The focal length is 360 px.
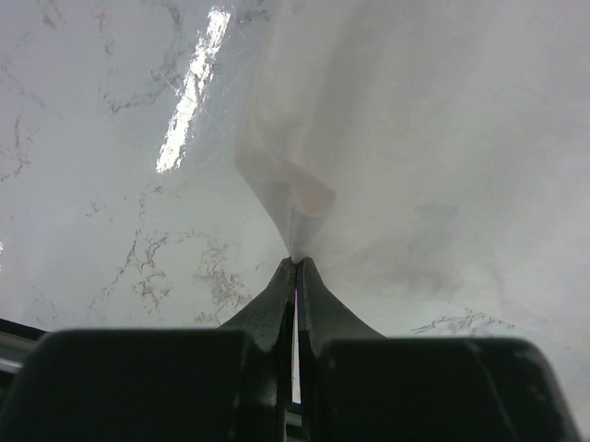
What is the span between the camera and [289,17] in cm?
15.0

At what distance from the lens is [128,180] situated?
0.178 meters

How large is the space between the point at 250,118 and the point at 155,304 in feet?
0.409

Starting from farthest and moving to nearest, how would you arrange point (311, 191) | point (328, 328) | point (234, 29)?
point (311, 191) > point (234, 29) > point (328, 328)

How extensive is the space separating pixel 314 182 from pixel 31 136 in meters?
0.135

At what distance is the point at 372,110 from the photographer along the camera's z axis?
16.9 cm

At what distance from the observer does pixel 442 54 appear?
6.25 inches

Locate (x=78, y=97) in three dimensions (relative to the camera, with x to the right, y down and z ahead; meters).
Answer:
(-0.099, -0.056, 0.159)

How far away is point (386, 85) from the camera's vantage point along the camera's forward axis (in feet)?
0.537

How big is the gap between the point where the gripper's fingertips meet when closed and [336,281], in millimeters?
69

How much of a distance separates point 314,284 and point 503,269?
0.156m

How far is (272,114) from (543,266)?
0.600ft

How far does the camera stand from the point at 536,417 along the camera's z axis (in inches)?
1.15

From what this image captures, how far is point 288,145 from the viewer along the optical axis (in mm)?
175

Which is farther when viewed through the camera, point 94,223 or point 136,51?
point 94,223

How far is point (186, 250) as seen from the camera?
198mm

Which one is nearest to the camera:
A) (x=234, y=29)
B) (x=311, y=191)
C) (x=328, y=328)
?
(x=328, y=328)

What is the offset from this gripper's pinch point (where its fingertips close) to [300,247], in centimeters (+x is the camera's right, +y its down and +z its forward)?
(0.2, -0.5, 4.7)

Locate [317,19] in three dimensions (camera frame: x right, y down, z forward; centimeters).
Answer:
(0.7, -8.5, 15.0)

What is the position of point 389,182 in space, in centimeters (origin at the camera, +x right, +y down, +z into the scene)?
(4.6, -2.0, 18.5)

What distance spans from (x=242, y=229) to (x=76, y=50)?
0.109 metres

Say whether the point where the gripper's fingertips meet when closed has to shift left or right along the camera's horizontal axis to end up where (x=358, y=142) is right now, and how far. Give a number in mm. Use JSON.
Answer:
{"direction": "right", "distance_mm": 30}

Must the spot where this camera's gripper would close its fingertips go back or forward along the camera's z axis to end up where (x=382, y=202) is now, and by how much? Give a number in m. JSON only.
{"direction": "forward", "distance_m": 0.041}

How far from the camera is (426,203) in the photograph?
0.628ft

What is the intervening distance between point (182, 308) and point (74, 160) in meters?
0.100

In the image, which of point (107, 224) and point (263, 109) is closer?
point (263, 109)

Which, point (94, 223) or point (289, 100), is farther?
point (94, 223)
